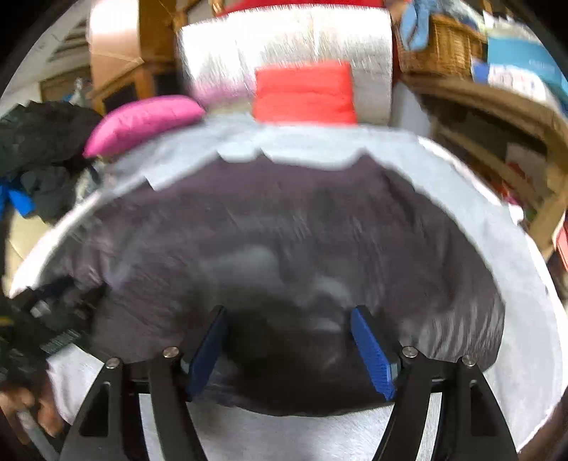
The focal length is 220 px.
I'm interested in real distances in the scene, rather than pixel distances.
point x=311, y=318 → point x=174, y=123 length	666 mm
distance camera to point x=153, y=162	548 mm
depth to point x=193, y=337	80 mm
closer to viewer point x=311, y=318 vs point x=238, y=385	Point x=238, y=385
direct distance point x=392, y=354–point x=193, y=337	80 mm
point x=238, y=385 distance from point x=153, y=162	685 mm
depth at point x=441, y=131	741 mm
